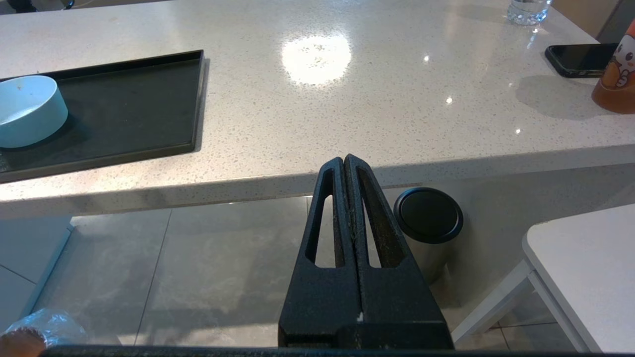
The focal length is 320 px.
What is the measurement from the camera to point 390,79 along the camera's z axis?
0.495 m

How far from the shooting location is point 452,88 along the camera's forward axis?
473 millimetres

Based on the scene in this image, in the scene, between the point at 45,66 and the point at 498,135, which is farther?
the point at 45,66

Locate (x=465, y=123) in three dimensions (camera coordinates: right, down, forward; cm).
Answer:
(19.3, -7.9, 42.2)

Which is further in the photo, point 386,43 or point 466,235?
point 466,235

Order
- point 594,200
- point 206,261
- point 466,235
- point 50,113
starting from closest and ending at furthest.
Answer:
point 50,113 < point 594,200 < point 466,235 < point 206,261

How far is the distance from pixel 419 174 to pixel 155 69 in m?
0.479

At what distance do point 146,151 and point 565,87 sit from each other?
596 mm

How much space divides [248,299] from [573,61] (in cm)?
108.1

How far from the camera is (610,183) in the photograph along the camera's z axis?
0.507 m

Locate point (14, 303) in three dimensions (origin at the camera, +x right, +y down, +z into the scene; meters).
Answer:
(-0.985, 0.386, 1.006)

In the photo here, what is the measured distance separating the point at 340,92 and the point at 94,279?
1.242m

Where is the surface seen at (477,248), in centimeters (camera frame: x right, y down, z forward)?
(45.4, 19.1, 91.4)

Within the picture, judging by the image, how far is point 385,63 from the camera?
525 millimetres

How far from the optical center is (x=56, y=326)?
2.762 feet

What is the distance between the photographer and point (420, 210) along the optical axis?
3.155 feet

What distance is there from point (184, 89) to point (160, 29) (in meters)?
0.261

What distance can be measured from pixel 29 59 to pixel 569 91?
94.8cm

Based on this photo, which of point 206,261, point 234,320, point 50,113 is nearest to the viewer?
point 50,113

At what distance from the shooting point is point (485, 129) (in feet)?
1.355

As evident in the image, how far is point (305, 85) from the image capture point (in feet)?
1.636

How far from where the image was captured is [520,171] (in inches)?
16.29
